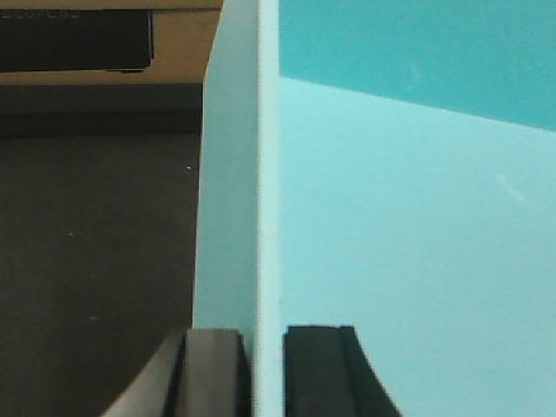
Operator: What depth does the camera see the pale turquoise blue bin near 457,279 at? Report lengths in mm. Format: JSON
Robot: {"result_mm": 228}
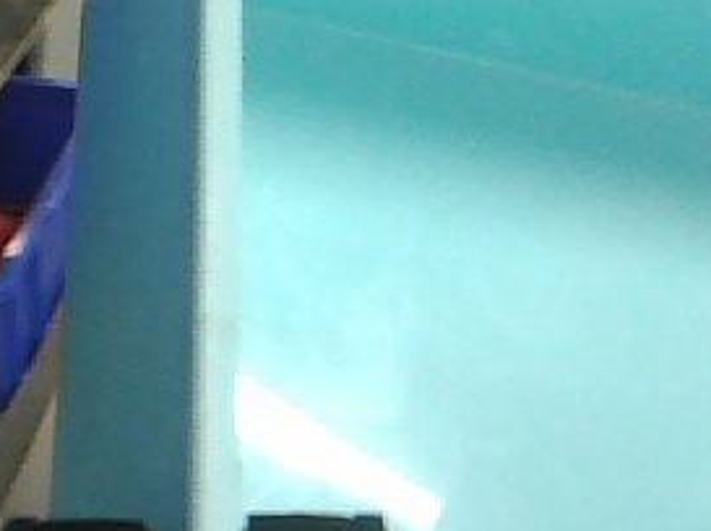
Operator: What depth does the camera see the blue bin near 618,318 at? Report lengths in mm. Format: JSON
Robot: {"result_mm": 248}
